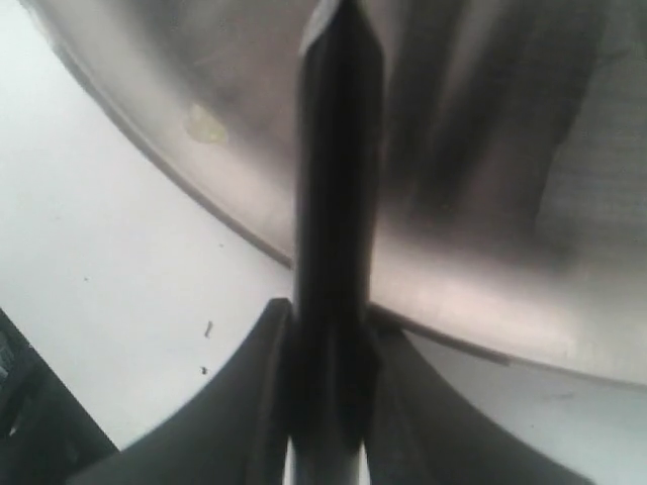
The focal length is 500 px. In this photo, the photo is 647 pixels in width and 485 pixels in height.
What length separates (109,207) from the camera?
14.9cm

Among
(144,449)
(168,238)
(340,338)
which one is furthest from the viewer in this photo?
(168,238)

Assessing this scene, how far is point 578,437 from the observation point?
12.4cm

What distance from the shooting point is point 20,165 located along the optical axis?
15.5 cm

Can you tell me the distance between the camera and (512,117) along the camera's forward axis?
11.1 centimetres

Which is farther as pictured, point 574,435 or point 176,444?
point 574,435

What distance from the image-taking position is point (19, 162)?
154 millimetres

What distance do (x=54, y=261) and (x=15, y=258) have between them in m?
0.018

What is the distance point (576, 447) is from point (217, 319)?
4.00 inches

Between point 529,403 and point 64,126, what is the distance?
0.477ft

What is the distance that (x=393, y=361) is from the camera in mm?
88

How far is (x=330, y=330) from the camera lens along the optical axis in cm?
10.3

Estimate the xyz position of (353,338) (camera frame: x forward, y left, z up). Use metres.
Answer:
(0.104, -0.007, -0.025)

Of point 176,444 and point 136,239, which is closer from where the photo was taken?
point 176,444

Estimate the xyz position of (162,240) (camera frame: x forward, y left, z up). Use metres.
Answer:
(0.147, 0.047, -0.006)

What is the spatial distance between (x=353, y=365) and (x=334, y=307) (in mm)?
13

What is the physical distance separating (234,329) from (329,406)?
5.4 cm

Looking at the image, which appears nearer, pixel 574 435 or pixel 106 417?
pixel 574 435

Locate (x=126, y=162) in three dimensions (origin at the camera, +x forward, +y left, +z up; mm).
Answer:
(140, 55, 16)

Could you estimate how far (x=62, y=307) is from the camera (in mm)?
176

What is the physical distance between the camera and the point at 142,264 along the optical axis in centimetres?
15.4

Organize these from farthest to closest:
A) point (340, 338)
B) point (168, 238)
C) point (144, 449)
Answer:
1. point (168, 238)
2. point (340, 338)
3. point (144, 449)
